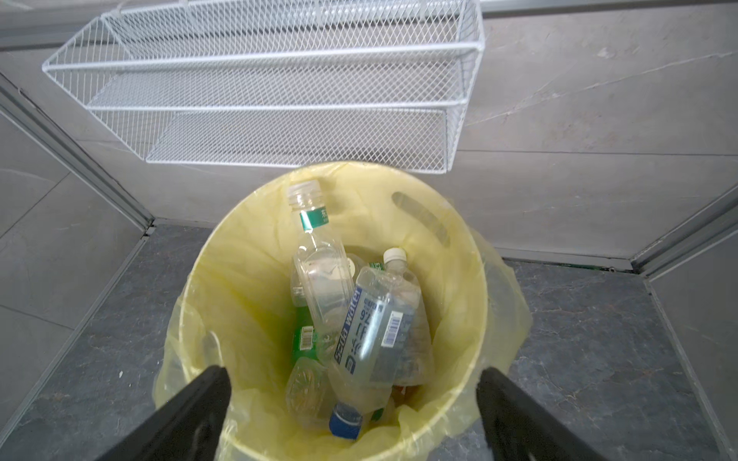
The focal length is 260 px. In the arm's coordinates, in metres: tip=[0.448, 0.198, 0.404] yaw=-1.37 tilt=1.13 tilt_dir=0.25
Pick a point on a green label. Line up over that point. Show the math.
Green label: pixel (313, 218)
Going straight down, the gripper lands at: (371, 421)
Gap right in the picture: about -0.051 m
Gap up in the picture: about 0.170 m
Picture right, in the arm's axes = (cos(yaw), sin(yaw)) = (cos(-1.37), sin(-1.37)) = (0.199, -0.980)
Picture up, in the arm's axes = (-sin(yaw), cos(yaw)) = (0.980, 0.199)
Move = gap right * picture right + gap up * picture up = -0.051 * (0.199, -0.980) + 0.170 * (0.980, 0.199) = (0.156, 0.084) m
Target = tip + move = (0.448, 0.198) + (0.156, 0.084) = (0.604, 0.282) m
Length of the move = sqrt(0.156^2 + 0.084^2) = 0.177 m
Already lined up (within 0.02 m)? 0.177 >= 0.02, so no
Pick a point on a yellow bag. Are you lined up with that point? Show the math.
Yellow bag: pixel (231, 324)
Going straight down, the gripper lands at: (371, 421)
Gap right in the picture: about -0.139 m
Gap up in the picture: about 0.077 m
Picture right, in the arm's axes = (cos(yaw), sin(yaw)) = (cos(-1.37), sin(-1.37)) = (0.199, -0.980)
Picture up, in the arm's axes = (-sin(yaw), cos(yaw)) = (0.980, 0.199)
Move = gap right * picture right + gap up * picture up = -0.139 * (0.199, -0.980) + 0.077 * (0.980, 0.199) = (0.048, 0.152) m
Target = tip + move = (0.448, 0.198) + (0.048, 0.152) = (0.496, 0.350) m
Length of the move = sqrt(0.048^2 + 0.152^2) = 0.159 m
Lined up (within 0.02 m)? 0.159 >= 0.02, so no
